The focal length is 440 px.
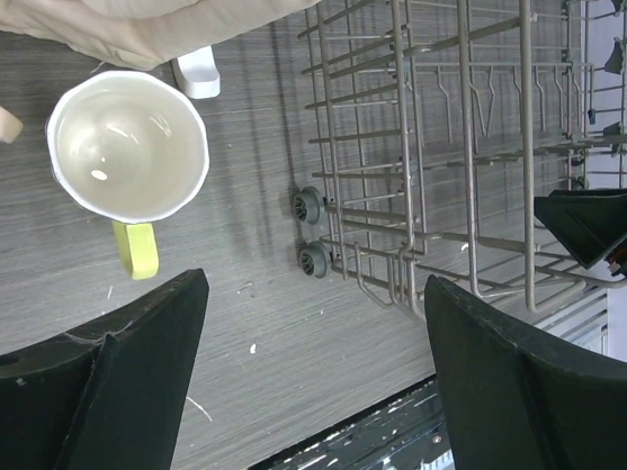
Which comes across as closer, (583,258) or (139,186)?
(139,186)

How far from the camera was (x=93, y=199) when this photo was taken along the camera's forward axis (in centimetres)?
24.5

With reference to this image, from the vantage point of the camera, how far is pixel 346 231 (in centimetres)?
45.6

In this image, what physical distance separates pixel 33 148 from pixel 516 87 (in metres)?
0.559

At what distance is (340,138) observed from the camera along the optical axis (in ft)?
1.353

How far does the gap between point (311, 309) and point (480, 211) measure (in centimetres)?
27.1

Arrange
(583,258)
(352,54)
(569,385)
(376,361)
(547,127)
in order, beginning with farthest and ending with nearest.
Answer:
(547,127)
(376,361)
(352,54)
(583,258)
(569,385)

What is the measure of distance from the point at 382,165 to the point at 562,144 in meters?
0.354

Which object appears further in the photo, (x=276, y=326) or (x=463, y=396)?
(x=276, y=326)

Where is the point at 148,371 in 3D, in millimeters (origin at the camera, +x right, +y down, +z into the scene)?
(-38, 31, 101)

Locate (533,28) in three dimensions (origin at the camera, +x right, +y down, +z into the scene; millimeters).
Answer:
(300, -282, 587)

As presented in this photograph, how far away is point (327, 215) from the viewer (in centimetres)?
43.6

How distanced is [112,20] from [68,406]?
22.4 centimetres

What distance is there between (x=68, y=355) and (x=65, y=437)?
0.54 inches

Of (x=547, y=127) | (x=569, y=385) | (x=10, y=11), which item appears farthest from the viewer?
(x=547, y=127)

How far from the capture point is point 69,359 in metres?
0.075

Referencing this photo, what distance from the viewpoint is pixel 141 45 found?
23.5 centimetres

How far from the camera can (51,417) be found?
0.211 ft

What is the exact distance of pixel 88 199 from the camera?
237 millimetres

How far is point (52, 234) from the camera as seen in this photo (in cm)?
32.1

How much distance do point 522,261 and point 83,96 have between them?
58.9 centimetres

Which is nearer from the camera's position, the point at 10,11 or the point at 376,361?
the point at 10,11

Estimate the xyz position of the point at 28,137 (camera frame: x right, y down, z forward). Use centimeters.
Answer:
(-19.9, -6.8, 30.7)
